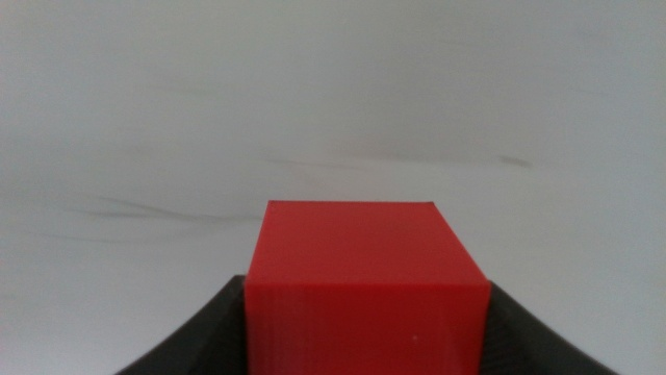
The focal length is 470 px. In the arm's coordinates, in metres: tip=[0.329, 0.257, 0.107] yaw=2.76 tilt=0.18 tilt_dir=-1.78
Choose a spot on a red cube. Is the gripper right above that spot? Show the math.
Red cube: pixel (368, 285)
Going straight down, the gripper lands at: (359, 312)
Offset right in the picture ≈ 0.002 m
Offset up in the picture ≈ 0.011 m
Picture right, in the arm's axes = (cos(yaw), sin(yaw)) = (cos(2.76), sin(2.76)) = (-0.928, 0.372)
Picture up, in the arm's axes = (-sin(yaw), cos(yaw)) = (-0.372, -0.928)
Move = offset right * picture right + offset up * picture up = 0.002 * (-0.928, 0.372) + 0.011 * (-0.372, -0.928) = (-0.006, -0.009) m
Goal = tip + move = (0.329, 0.257) + (-0.006, -0.009) = (0.323, 0.248) m
Distance to move = sqrt((-0.006)^2 + (-0.009)^2) = 0.011 m
Lined up (within 0.02 m)? 0.011 < 0.02, so yes
